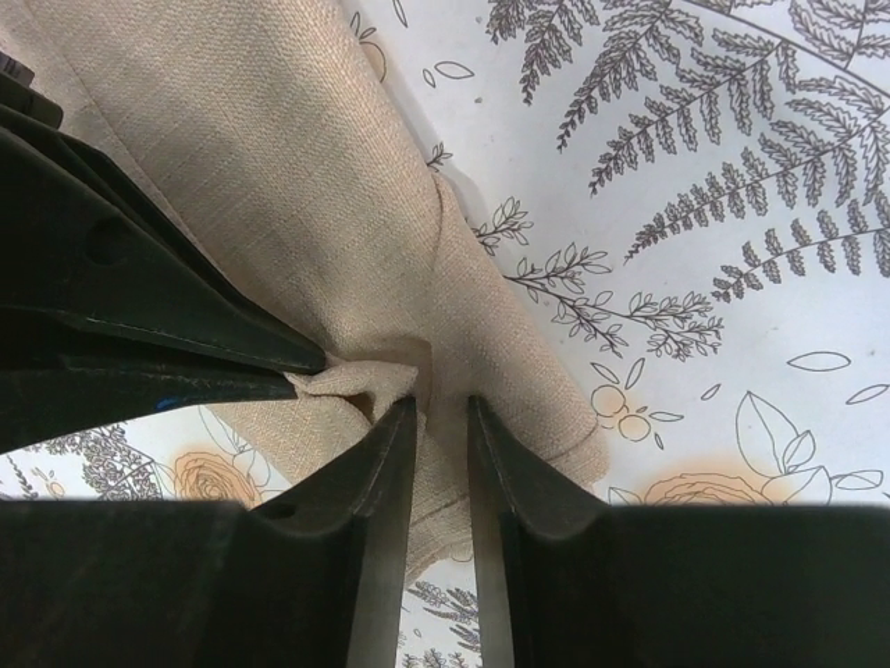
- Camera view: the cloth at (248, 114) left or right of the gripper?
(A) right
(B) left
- B
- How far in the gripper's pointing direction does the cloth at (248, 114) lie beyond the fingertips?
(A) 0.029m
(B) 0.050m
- B
